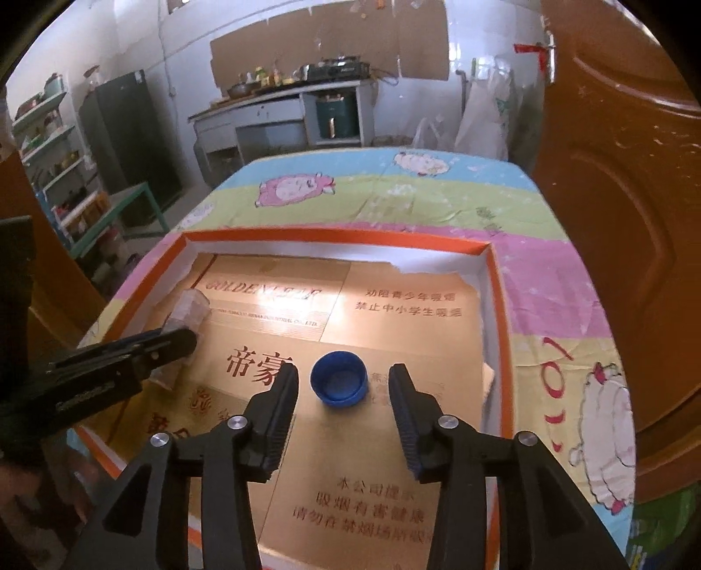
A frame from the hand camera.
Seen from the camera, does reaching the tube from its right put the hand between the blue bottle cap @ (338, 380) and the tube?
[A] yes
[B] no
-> A
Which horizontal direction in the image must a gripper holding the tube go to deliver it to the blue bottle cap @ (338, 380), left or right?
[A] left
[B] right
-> B
